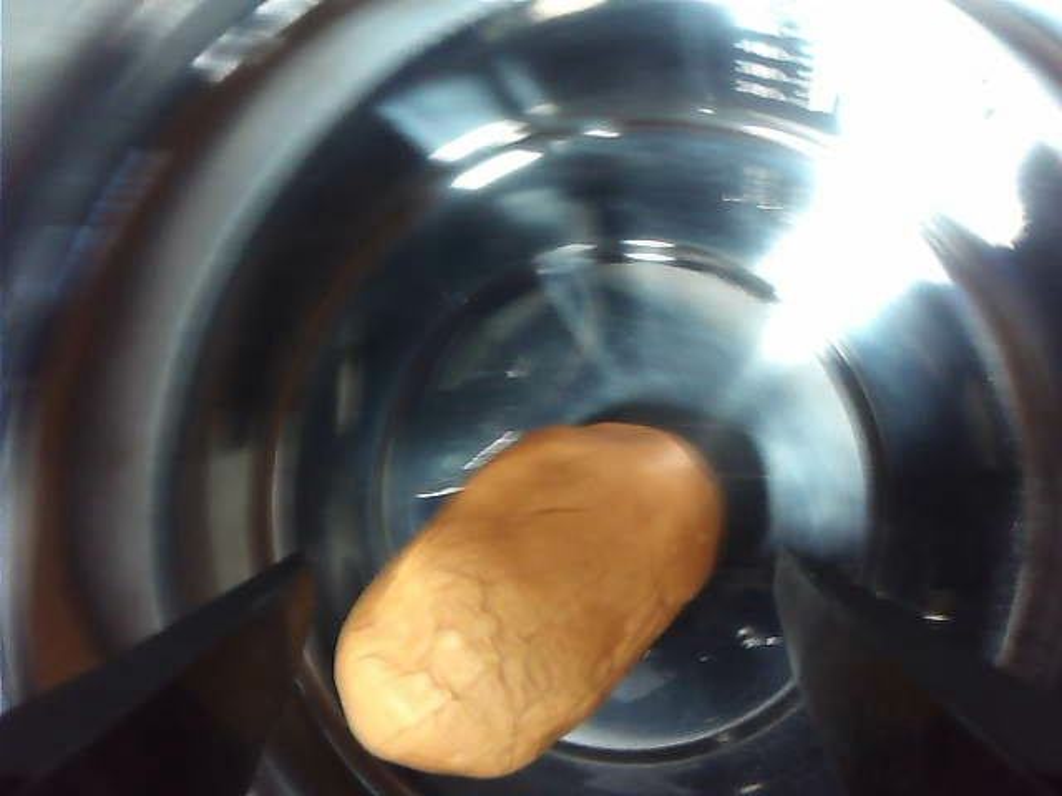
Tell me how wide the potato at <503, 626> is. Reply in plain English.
Edge to edge, the potato at <503, 626> spans 0.046 m.
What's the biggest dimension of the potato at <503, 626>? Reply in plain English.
The estimate for the length of the potato at <503, 626> is 0.086 m.
